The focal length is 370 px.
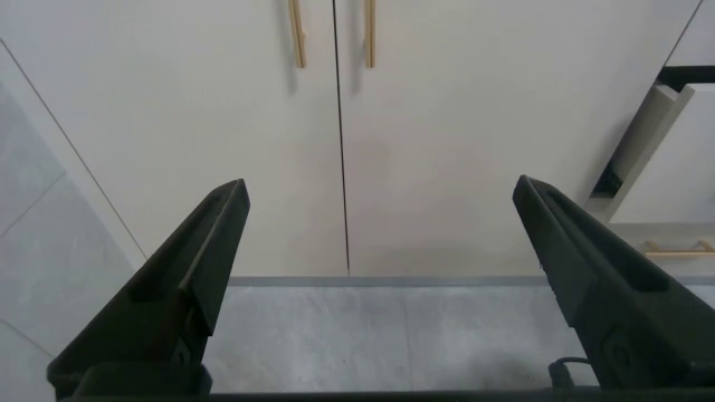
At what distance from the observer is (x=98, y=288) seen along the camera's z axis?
2.045 ft

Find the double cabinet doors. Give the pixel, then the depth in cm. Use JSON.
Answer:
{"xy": [447, 134], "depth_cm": 50.7}

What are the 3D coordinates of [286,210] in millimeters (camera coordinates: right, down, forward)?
(-112, 11, 602)

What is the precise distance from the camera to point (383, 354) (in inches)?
28.65

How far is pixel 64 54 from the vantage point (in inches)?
16.99

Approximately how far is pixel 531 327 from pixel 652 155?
43.0 cm

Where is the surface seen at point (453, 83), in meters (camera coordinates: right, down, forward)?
(0.122, -0.150, 0.455)

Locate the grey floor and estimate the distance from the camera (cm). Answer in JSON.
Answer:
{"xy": [369, 335], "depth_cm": 75.4}

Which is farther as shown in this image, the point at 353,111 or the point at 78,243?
the point at 78,243

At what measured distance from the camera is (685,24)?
16.13 inches

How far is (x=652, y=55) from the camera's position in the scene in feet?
1.424

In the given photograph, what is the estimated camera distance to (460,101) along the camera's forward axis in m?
0.472

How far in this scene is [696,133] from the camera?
0.448m

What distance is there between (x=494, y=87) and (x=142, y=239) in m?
0.627

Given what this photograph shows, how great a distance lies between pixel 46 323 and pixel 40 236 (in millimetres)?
126

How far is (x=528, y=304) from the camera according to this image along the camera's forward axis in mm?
796

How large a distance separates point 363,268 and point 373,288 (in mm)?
137

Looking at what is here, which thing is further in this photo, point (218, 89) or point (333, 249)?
point (333, 249)

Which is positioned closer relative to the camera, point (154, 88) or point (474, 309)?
point (154, 88)
